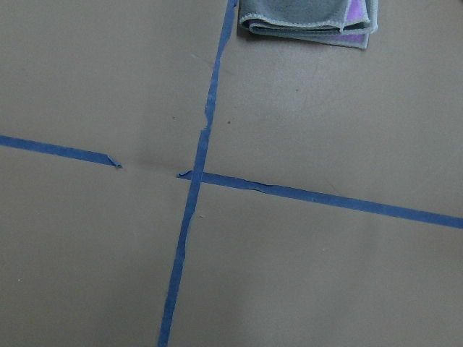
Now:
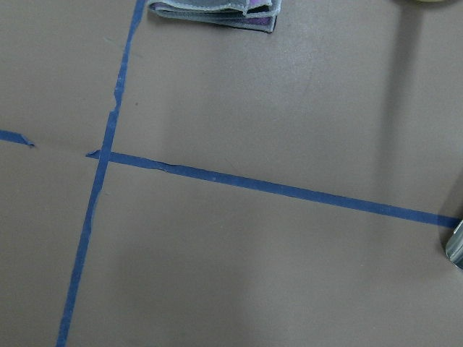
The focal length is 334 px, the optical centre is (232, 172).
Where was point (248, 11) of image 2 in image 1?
[344, 28]
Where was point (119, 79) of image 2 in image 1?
[210, 96]
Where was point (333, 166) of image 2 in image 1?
[436, 185]
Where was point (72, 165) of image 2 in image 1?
[163, 186]
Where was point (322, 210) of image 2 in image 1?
[427, 230]
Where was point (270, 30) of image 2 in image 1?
[364, 46]
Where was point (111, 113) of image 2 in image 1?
[202, 131]
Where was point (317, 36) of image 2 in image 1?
[412, 53]
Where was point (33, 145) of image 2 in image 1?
[120, 166]
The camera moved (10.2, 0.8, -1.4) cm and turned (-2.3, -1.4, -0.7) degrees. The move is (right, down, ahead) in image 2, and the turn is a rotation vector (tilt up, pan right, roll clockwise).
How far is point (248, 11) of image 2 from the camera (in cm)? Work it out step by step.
Match in image 1: (344, 28)
Lens distortion: small
With the camera's turn undone = (344, 28) rotated by (2.3, 1.4, 0.7) degrees = (357, 12)
Shift in x = 357 - 248 = 109 px
Pixels from centre = 357 - 232 = 125 px
Depth = (focal length * move right - pixels from centre * move ahead) / shift = (334 * 10.2 - 125 * (-1.4)) / 109 = (3406.8 - (-175)) / 109 = 3581.8 / 109 = 32.9 cm
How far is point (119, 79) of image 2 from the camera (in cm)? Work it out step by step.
Match in image 1: (210, 96)
Lens distortion: small
With the camera's turn undone = (210, 96) rotated by (2.3, 1.4, 0.7) degrees = (219, 82)
Shift in x = 219 - 119 = 100 px
Pixels from centre = 219 - 232 = -13 px
Depth = (focal length * move right - pixels from centre * move ahead) / shift = (334 * 10.2 - (-13) * (-1.4)) / 100 = (3406.8 - 18.2) / 100 = 3388.6 / 100 = 33.9 cm
